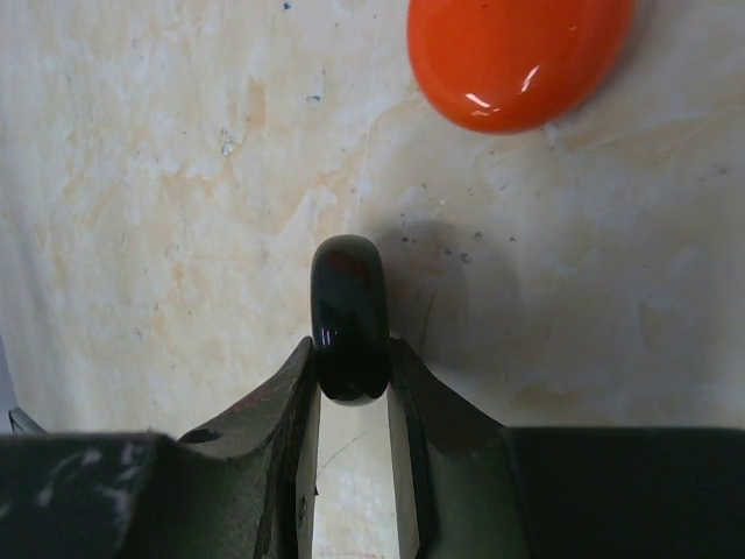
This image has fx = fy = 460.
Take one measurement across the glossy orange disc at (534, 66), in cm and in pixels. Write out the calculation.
True size ≈ 4.4 cm
Opposite edges: (412, 66), (611, 66)
Size in the image = 611 - 412 = 199 px
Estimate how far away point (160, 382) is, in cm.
29.4
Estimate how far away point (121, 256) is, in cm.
29.6
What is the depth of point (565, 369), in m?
0.117
